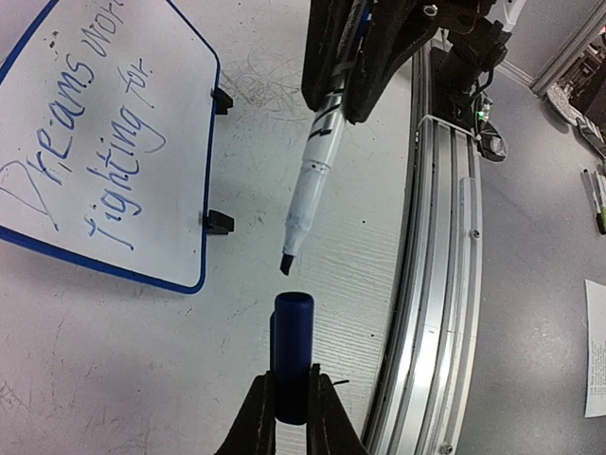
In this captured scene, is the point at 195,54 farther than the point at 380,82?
Yes

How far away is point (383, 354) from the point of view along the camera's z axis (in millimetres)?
289

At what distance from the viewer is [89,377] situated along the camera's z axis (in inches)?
8.95

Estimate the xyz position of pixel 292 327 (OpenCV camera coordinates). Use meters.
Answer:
(-0.001, 0.028, 0.082)

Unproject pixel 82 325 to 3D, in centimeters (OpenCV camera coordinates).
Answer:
(-19.8, 9.7, 24.6)

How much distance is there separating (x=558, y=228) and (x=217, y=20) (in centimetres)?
65.6

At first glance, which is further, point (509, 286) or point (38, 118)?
point (509, 286)

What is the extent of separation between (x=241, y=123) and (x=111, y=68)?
18.8 centimetres

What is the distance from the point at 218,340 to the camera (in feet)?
0.880

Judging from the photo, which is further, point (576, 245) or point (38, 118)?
point (576, 245)

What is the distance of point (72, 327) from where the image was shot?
0.242 m

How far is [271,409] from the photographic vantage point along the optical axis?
2.82 inches

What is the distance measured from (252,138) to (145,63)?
0.511ft

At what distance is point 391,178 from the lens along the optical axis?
379 millimetres

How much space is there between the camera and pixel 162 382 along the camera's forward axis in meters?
0.242

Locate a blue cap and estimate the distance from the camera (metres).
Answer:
(292,352), 0.083 metres

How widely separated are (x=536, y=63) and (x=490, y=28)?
1.209 ft

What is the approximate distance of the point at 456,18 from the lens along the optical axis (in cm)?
11.3
